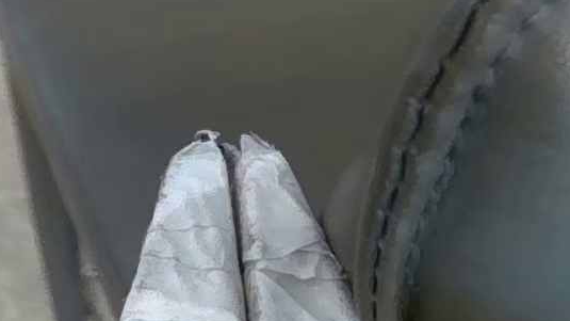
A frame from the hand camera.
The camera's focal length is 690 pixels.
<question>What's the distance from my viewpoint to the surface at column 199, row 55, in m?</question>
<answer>0.373m</answer>
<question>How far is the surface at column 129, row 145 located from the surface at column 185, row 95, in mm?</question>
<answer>46mm</answer>
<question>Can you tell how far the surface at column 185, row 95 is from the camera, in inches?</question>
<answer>13.7in</answer>
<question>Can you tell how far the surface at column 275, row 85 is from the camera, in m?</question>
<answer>0.361m</answer>
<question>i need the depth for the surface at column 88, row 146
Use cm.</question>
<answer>31.7cm</answer>
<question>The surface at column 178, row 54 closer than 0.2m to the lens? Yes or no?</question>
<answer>no</answer>
